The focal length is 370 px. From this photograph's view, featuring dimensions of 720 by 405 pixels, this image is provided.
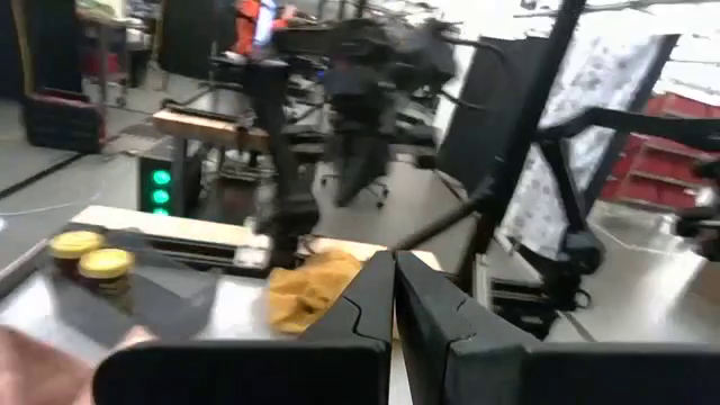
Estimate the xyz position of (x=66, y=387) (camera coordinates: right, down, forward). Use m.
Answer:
(-0.276, 0.170, 0.337)

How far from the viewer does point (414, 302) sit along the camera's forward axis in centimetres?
7.9

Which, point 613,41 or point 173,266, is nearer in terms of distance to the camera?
point 173,266

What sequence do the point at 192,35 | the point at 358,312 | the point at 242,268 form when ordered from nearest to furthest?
the point at 358,312 < the point at 242,268 < the point at 192,35

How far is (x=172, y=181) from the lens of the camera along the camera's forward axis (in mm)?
1710

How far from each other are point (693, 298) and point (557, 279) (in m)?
3.371

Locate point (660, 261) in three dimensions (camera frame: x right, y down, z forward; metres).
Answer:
(3.040, 0.567, 3.668)

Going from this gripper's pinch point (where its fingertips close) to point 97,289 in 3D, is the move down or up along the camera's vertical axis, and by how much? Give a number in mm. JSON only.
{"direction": "down", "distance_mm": 82}

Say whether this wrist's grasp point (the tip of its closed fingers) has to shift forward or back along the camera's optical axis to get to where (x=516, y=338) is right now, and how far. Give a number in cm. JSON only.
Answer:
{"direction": "back", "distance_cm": 5.1}

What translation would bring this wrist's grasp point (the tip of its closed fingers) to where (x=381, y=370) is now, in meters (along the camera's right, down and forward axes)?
(-0.008, -0.003, -0.074)

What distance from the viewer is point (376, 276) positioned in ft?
0.281

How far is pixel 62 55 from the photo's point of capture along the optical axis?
2986 millimetres

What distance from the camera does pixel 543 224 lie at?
2.920 metres

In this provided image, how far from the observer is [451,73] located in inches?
15.85

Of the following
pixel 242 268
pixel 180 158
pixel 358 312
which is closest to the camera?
pixel 358 312

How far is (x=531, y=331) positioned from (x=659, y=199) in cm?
504.6

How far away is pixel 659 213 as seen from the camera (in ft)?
15.337

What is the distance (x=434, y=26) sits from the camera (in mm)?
406

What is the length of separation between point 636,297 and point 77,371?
3.562 meters

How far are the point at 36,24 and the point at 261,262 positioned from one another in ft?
11.756

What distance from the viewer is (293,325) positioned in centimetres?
54.7

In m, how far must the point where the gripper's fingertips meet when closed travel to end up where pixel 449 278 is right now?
0.670

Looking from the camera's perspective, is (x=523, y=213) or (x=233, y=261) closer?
(x=233, y=261)

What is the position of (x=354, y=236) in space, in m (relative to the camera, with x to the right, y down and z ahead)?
(-0.055, 0.227, 2.679)

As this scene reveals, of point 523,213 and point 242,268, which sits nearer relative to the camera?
point 242,268

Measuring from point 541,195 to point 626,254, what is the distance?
149.0 centimetres

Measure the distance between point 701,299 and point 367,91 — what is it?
4064mm
